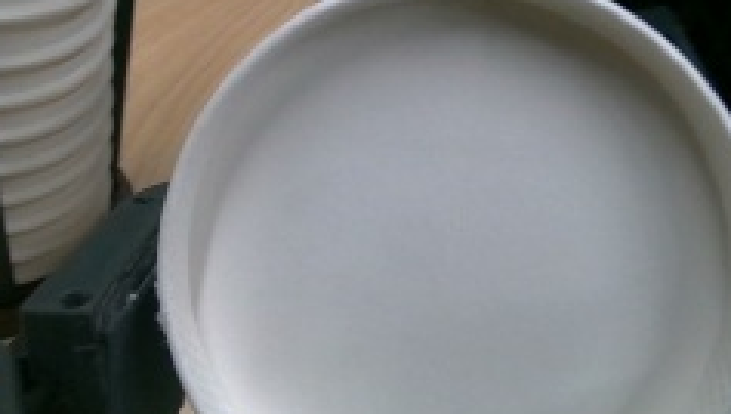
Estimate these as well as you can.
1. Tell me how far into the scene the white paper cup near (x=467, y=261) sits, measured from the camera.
I'd estimate 73 mm.
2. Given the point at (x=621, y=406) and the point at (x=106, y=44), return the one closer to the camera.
The point at (x=621, y=406) is closest.
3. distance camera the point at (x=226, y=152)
About 72 mm from the camera.
